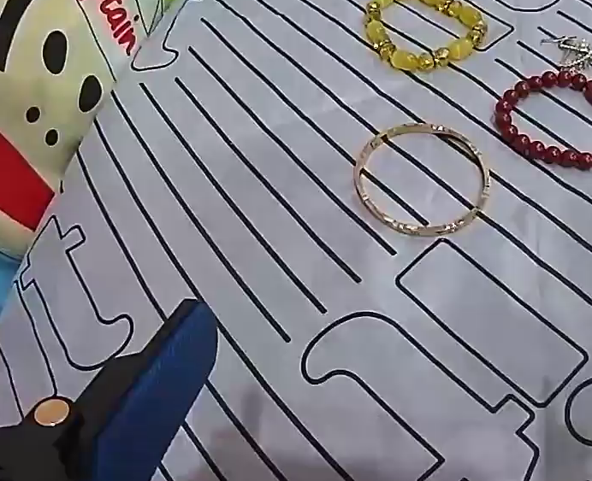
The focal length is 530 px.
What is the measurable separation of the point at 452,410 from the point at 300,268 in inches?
3.31

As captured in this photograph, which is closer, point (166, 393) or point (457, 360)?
point (166, 393)

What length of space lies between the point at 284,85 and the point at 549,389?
0.198 m

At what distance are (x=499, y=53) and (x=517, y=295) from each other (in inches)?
5.27

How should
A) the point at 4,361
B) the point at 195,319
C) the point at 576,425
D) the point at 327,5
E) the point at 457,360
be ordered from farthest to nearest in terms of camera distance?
the point at 327,5
the point at 4,361
the point at 457,360
the point at 576,425
the point at 195,319

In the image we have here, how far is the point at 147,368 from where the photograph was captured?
0.095 metres

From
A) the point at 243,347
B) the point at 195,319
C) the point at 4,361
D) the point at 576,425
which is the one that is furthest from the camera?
the point at 4,361

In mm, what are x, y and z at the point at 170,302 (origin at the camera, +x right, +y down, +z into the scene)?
(-56, 28, 227)

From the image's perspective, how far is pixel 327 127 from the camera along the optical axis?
253 mm

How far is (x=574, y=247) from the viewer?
7.37 inches

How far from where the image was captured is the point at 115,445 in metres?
0.080

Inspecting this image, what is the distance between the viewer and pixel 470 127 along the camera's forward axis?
0.229 metres

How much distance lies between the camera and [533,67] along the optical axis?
235 millimetres

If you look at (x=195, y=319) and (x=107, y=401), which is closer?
(x=107, y=401)

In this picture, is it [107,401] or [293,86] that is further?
[293,86]

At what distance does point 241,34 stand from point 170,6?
89 mm

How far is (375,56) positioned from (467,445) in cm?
19.9

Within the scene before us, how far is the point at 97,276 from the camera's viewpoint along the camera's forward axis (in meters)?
0.245

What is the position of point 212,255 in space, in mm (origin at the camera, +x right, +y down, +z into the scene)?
(-37, 7, 234)

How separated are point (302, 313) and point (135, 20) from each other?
249 mm

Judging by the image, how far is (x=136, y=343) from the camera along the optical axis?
221 millimetres

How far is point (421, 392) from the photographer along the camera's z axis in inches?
7.12

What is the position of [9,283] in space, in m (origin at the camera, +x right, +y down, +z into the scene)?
(-0.169, 0.032, 0.277)
